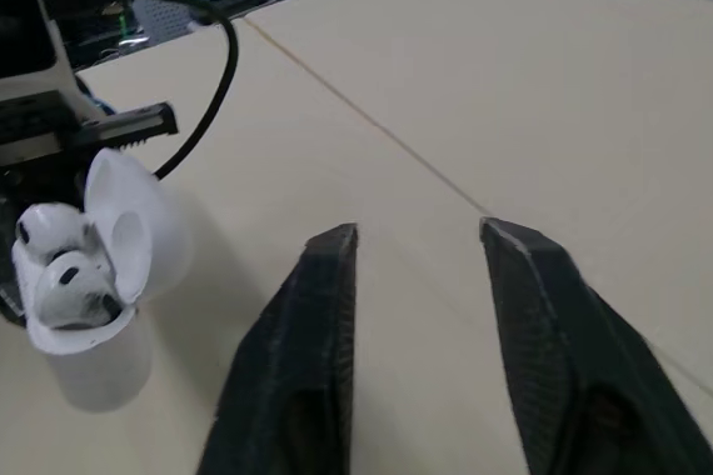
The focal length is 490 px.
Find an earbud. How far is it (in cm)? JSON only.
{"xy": [74, 295], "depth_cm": 11.2}
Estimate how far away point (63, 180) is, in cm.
19.2
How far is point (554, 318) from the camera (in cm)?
6.4
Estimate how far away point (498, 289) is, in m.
0.089
